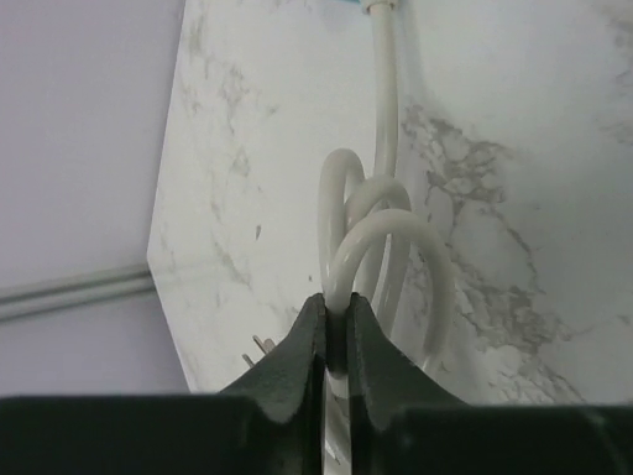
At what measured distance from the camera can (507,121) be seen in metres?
0.137

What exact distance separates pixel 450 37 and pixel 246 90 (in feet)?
0.516

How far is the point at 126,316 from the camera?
1.939ft

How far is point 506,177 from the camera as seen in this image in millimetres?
141

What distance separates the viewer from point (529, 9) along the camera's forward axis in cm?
12.6

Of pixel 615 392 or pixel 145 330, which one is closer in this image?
pixel 615 392

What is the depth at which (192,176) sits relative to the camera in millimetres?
392

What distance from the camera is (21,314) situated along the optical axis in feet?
1.791

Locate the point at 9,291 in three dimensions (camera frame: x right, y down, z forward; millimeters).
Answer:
(-329, 58, 535)

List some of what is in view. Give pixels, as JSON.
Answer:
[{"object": "white cord", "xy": [382, 131]}]

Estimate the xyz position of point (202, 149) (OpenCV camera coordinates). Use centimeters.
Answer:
(-8.4, -6.5, 36.4)

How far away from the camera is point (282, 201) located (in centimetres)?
26.6

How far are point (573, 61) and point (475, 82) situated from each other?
1.24 inches

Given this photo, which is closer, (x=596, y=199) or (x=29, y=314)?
(x=596, y=199)

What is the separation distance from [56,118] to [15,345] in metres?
0.280

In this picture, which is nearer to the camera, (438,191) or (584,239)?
(584,239)

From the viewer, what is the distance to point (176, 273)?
488 mm

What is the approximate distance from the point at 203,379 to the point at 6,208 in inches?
9.11
